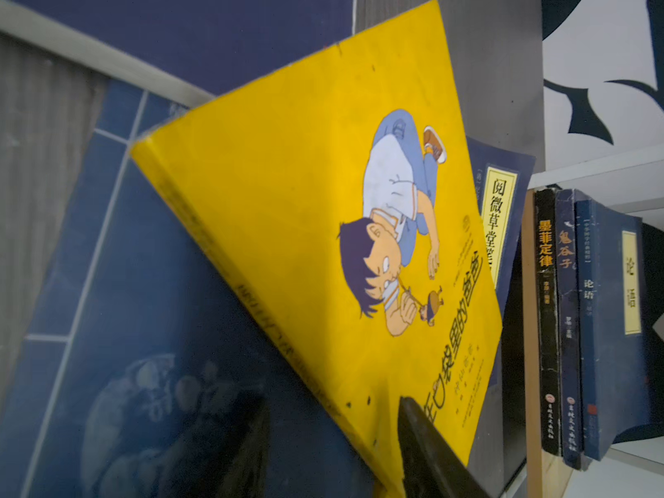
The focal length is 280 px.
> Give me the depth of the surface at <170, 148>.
approx. 62 mm
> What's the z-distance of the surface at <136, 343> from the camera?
approx. 76 mm
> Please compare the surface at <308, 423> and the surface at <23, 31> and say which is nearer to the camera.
the surface at <23, 31>
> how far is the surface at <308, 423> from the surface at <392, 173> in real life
approx. 101 mm
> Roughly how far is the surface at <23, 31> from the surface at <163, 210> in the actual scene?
approx. 43 mm
